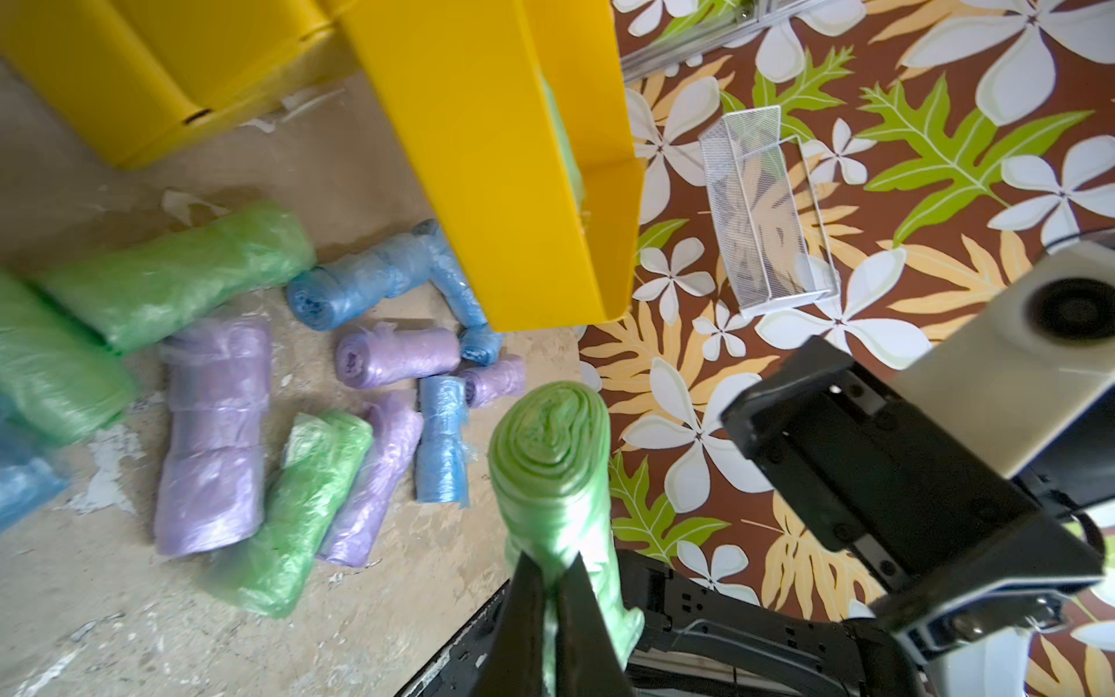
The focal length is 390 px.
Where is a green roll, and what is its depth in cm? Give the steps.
Location: (137, 291)
Endpoints: (164, 235), (193, 320)
Size in the image = √((193 − 164)² + (320 − 235)²) = 90 px
Actual size ≈ 3.8 cm
Depth = focal length × actual size / size in the image = 390 × 3.8 / 90 = 16.5 cm
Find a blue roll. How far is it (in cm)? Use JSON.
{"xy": [439, 458], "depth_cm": 32.0}
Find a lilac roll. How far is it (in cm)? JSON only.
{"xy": [396, 422], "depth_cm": 27.8}
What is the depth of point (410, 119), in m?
0.134
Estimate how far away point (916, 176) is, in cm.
58.2
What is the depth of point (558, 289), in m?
0.165
